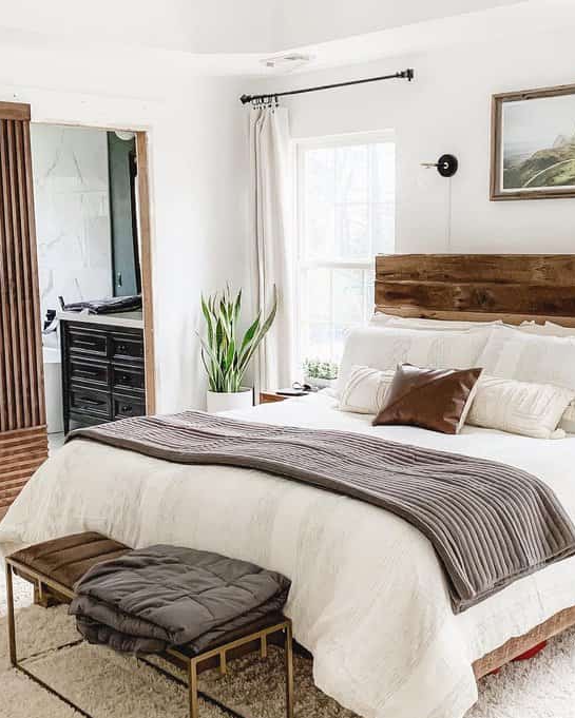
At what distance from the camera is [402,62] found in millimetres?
5008

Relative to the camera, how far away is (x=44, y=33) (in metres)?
4.41

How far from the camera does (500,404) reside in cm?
369

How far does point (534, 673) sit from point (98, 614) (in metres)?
1.44

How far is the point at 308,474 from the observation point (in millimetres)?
2841

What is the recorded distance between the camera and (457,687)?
2367 millimetres

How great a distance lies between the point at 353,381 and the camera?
418 centimetres

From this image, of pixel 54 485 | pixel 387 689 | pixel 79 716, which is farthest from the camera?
pixel 54 485

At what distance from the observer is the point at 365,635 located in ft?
7.94

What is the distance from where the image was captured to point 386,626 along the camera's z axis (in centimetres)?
241

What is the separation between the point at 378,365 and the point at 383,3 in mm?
1683

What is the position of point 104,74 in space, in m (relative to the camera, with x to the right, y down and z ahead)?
(-0.99, -1.54, 5.08)

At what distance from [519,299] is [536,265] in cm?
18

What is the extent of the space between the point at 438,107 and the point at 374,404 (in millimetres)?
1790

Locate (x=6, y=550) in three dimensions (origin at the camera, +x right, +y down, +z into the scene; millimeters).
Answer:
(-1095, 749, 3716)

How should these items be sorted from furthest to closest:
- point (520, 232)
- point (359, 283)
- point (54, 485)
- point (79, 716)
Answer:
point (359, 283)
point (520, 232)
point (54, 485)
point (79, 716)

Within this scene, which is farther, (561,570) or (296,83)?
(296,83)

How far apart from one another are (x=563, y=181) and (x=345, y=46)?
1.32 meters

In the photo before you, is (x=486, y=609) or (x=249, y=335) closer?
(x=486, y=609)

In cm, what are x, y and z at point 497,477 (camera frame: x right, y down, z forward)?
(65, 37, 290)

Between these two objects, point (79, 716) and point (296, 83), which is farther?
point (296, 83)

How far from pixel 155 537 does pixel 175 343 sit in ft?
8.58

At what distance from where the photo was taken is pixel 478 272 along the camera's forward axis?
457 cm
